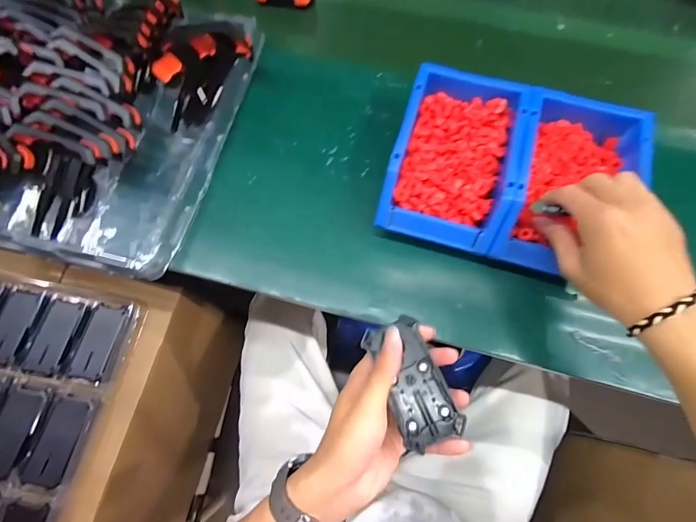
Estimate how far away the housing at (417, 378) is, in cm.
29.4
